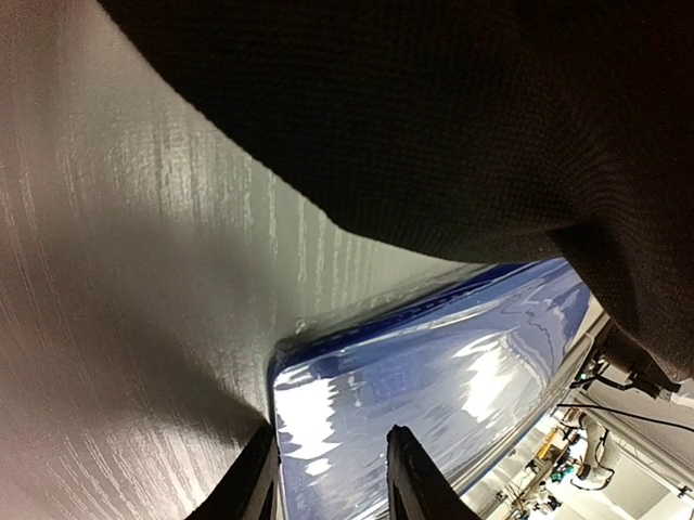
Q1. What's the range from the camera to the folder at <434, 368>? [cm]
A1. Depth: 13cm.

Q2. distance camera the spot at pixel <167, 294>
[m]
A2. Roughly 0.06m from the viewpoint.

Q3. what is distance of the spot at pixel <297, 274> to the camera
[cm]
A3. Approximately 8cm.

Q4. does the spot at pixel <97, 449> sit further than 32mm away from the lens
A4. Yes.

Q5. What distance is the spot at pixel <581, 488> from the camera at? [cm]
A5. Approximately 147cm.

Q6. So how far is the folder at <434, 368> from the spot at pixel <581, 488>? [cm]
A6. Roughly 229cm.

